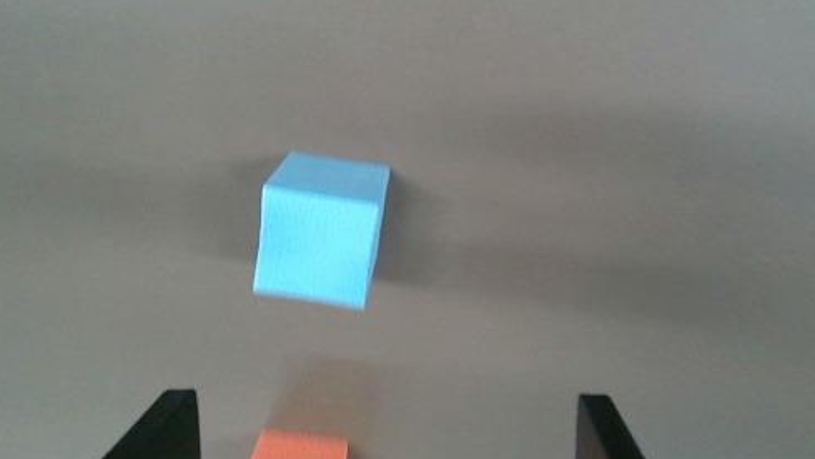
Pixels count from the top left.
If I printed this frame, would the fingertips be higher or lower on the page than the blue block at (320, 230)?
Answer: lower
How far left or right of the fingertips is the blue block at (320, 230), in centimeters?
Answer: left: 4.7 centimeters
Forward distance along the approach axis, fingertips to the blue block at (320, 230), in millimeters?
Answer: 165 millimeters
